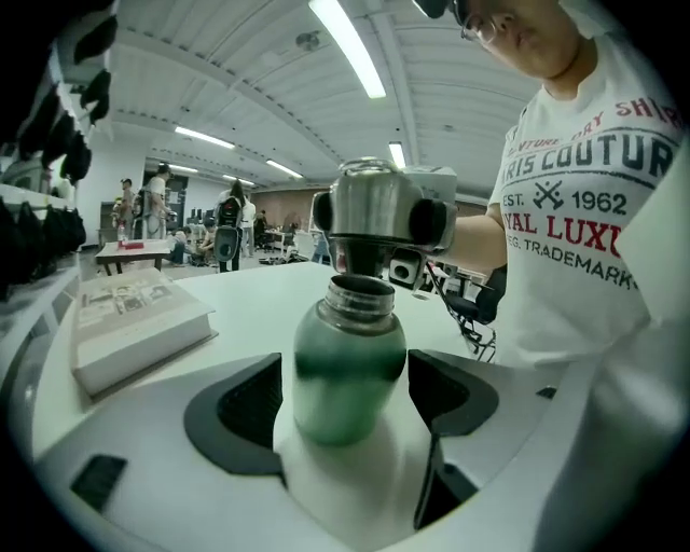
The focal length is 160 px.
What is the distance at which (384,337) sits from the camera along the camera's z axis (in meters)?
0.08

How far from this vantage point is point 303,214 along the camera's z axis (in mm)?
4582

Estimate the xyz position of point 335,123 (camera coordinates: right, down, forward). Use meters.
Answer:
(-0.193, -2.606, 2.219)

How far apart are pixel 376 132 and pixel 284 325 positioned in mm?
3346

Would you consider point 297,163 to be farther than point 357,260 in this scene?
Yes

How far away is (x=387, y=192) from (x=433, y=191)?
0.13 meters

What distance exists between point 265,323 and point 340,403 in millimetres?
192

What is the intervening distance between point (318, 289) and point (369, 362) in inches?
14.35

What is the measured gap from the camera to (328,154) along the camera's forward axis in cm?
315.0

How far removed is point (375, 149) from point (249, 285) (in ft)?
12.21

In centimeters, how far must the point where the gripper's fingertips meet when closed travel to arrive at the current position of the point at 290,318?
18.4

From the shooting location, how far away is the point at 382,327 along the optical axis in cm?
8.0

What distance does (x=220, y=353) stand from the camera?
14.7cm

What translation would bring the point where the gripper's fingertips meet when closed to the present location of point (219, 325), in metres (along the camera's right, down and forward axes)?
(-0.191, 0.021, 0.084)

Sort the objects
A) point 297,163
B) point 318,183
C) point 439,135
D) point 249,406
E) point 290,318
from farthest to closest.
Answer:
point 318,183 > point 297,163 > point 439,135 > point 290,318 > point 249,406

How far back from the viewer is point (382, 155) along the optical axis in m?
3.07

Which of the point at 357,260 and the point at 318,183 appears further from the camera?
the point at 318,183

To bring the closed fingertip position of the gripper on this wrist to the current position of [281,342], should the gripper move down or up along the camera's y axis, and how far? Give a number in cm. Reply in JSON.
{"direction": "down", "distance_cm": 3.7}

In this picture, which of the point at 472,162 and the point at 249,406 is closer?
the point at 249,406

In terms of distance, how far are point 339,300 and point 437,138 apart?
3397 mm

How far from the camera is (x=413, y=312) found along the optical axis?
1.241 ft

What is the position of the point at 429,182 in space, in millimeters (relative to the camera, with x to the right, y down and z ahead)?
(90, -99, 152)

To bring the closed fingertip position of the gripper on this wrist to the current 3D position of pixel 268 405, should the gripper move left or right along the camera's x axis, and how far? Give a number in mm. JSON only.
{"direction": "left", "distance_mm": 55}

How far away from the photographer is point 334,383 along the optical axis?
7.6 cm

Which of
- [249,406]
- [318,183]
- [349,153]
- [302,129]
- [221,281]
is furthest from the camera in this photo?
[318,183]

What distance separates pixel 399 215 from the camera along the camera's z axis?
64 mm

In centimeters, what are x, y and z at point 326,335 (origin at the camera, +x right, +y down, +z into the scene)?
(-1.0, 3.1, 7.7)
